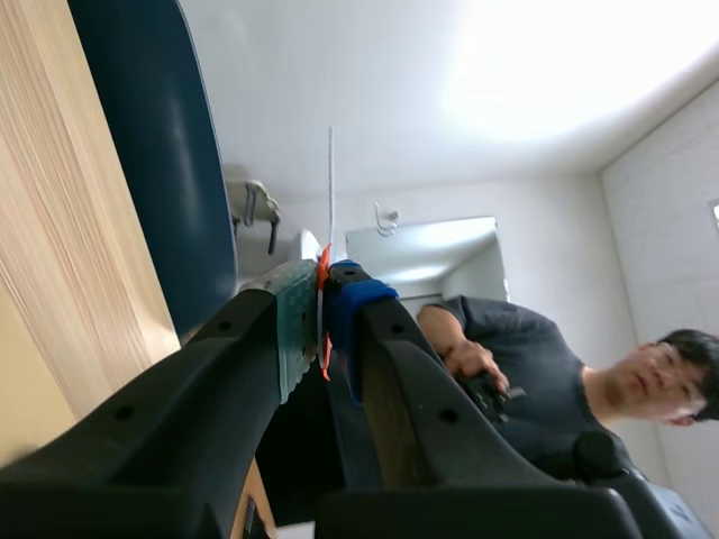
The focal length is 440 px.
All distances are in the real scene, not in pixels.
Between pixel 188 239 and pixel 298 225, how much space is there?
2068 mm

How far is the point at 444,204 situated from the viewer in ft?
8.70

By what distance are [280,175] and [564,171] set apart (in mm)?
1675

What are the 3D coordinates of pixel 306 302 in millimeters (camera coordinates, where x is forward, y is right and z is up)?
(107, -15, -9)

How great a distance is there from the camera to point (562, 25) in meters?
1.42

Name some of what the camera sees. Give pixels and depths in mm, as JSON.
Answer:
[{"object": "dark shirt", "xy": [542, 385], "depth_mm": 985}]

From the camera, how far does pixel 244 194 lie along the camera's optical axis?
2067 millimetres

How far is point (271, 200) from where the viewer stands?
88.29 inches

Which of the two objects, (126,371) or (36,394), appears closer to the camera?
(36,394)

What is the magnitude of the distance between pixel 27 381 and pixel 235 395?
5.39 inches

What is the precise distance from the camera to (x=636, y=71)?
171.2 cm

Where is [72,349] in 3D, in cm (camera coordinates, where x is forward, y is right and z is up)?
(34.9, -23.6, -6.7)

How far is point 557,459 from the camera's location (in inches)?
35.28

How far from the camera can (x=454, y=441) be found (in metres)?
0.06

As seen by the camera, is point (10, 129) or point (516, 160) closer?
point (10, 129)

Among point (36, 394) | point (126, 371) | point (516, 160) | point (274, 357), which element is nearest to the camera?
point (274, 357)

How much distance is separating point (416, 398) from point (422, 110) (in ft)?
6.26

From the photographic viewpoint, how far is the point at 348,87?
162.3cm
